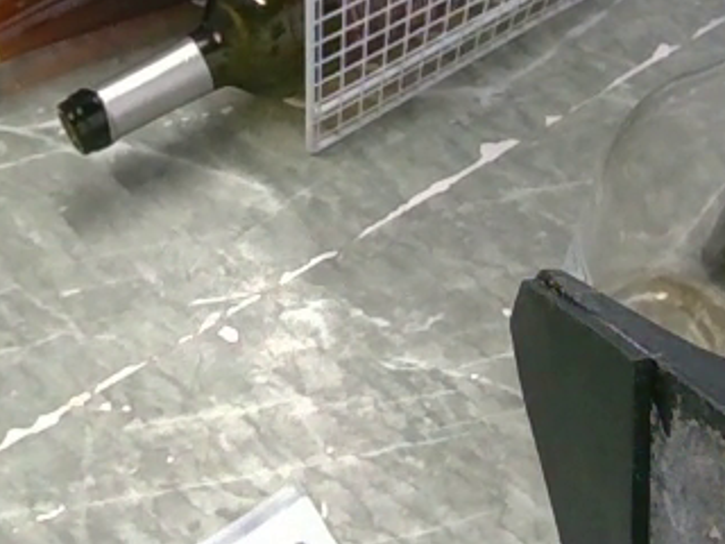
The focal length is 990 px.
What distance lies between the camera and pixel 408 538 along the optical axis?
38.7 cm

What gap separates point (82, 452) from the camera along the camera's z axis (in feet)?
1.297

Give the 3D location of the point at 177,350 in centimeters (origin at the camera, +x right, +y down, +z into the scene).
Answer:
(-8.0, 3.3, 42.2)

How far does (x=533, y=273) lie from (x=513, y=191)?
0.046 meters

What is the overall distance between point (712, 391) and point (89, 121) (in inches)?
14.57

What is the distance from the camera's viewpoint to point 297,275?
446 mm

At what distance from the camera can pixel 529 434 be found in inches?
16.24

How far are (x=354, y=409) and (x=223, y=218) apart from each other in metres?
0.112

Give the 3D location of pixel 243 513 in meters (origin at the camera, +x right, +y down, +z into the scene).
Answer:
(-0.047, 0.092, 0.387)

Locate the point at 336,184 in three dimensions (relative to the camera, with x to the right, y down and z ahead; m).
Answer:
(-0.014, -0.043, 0.475)

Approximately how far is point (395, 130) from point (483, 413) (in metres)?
0.154

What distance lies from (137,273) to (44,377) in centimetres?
6.2

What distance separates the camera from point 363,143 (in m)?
0.489

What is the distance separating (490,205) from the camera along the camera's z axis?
0.473m

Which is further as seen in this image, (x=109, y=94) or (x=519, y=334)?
(x=109, y=94)

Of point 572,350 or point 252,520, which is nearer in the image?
point 572,350

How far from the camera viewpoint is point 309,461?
400 mm

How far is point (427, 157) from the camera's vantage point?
0.486 meters

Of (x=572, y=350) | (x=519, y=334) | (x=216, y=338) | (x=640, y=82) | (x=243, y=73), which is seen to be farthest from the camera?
(x=640, y=82)

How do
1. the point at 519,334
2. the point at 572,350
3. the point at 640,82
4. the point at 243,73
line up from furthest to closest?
the point at 640,82, the point at 243,73, the point at 519,334, the point at 572,350

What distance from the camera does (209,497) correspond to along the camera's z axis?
1.277ft

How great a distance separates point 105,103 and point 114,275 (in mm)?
78

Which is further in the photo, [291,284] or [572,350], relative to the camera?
[291,284]
